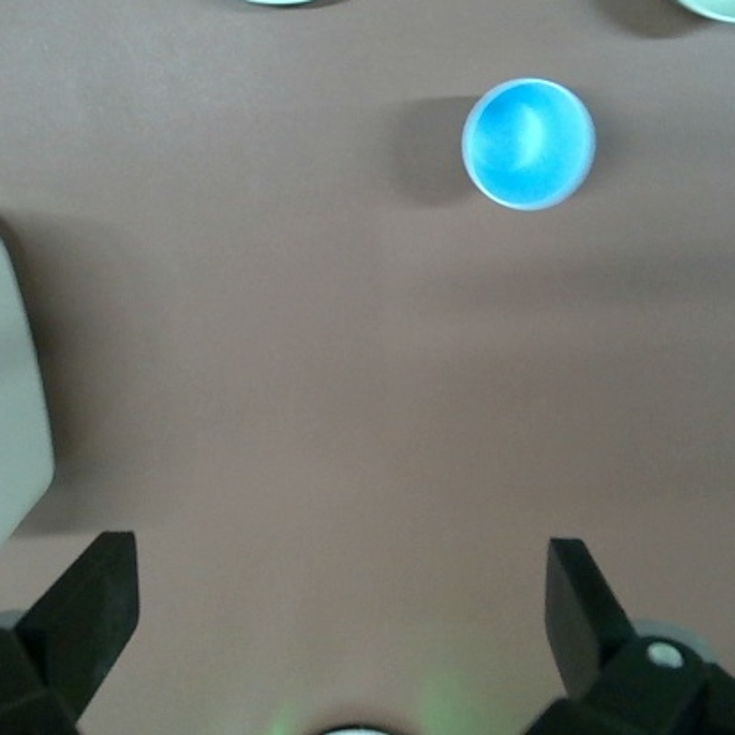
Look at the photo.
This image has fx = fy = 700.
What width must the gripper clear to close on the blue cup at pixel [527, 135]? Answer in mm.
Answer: Roughly 85 mm.
